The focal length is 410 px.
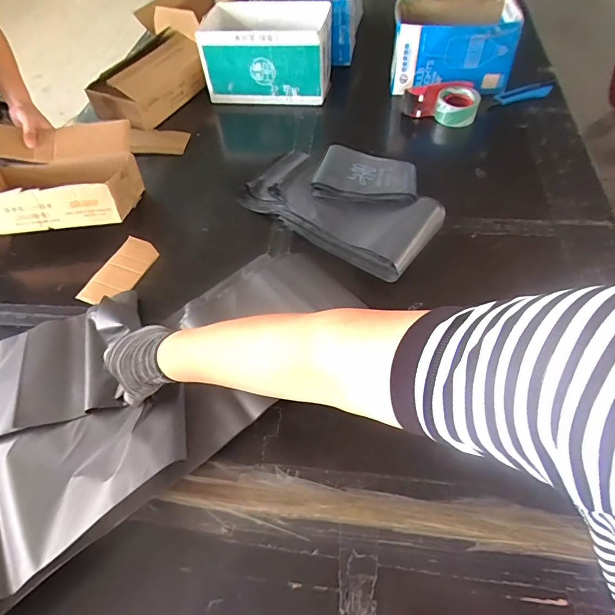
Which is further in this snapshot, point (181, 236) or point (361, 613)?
point (181, 236)

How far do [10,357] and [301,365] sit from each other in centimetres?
56.6

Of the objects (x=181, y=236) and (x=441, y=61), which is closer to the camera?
(x=181, y=236)

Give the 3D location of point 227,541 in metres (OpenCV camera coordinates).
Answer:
(-0.093, 0.275, 0.483)

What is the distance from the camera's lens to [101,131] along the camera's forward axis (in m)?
0.899

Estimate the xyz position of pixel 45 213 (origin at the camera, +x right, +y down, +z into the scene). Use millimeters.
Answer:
(-484, -174, 763)

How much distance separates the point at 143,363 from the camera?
476 mm

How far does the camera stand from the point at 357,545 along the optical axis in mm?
472

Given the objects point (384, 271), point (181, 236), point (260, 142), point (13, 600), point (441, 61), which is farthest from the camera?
point (260, 142)

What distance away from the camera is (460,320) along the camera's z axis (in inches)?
11.58

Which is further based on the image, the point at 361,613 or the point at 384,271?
the point at 384,271

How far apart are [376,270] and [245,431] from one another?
35.0 centimetres

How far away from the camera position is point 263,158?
1.285m

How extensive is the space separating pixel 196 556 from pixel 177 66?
3.833ft

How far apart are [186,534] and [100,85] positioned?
3.408 feet

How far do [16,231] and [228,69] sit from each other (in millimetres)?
659

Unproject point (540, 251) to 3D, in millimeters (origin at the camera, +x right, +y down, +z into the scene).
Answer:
(416, -99, 735)

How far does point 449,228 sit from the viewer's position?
0.778 meters

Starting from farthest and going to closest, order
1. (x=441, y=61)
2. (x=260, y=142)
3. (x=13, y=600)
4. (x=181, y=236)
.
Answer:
(x=260, y=142), (x=441, y=61), (x=181, y=236), (x=13, y=600)

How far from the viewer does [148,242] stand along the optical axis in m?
0.807

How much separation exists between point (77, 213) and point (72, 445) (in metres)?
0.439

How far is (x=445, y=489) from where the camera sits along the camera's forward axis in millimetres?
516

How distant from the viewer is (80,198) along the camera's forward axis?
0.748 metres
